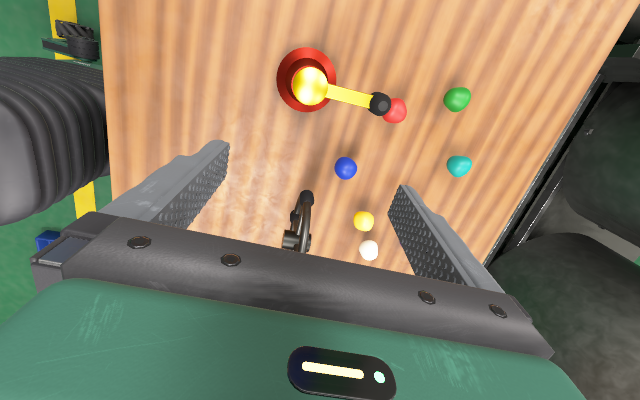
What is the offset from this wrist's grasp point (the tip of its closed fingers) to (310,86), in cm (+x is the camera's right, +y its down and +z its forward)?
(-1.1, -16.4, 25.5)

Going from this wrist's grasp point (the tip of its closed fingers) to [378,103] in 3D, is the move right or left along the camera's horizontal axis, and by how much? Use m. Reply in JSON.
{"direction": "right", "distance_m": 0.099}

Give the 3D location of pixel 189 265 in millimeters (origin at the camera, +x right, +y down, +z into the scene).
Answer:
(-29, 14, 62)

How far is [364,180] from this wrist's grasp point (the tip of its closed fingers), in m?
0.52

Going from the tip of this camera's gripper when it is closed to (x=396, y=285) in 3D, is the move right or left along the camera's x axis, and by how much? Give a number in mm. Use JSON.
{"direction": "right", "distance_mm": 24}

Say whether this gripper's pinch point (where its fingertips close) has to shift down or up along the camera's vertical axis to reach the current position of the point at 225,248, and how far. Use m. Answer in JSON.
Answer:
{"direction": "down", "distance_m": 0.025}

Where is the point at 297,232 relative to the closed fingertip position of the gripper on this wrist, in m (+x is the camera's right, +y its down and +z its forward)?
(-0.042, 0.079, 0.391)

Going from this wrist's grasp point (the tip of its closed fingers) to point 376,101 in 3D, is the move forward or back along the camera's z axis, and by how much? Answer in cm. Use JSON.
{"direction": "forward", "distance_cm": 27.3}

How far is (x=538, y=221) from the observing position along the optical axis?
163.6cm

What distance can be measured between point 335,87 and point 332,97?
16 mm

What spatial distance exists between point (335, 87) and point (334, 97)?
0.60 inches

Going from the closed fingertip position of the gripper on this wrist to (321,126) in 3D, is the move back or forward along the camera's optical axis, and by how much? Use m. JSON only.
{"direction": "forward", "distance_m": 0.435}

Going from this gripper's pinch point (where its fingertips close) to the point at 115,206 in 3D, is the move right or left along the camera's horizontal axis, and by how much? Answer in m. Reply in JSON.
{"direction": "left", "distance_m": 0.061}

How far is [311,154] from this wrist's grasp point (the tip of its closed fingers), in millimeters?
470

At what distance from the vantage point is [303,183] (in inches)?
26.60

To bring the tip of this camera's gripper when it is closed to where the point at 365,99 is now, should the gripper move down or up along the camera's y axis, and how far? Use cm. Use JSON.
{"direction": "up", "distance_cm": 15.4}

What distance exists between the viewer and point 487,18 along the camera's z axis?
0.56 meters

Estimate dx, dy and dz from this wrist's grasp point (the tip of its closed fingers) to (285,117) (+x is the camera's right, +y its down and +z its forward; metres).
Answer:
(-0.070, -0.164, 0.419)

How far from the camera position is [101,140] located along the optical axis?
75.6 centimetres

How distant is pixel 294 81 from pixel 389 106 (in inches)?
6.26
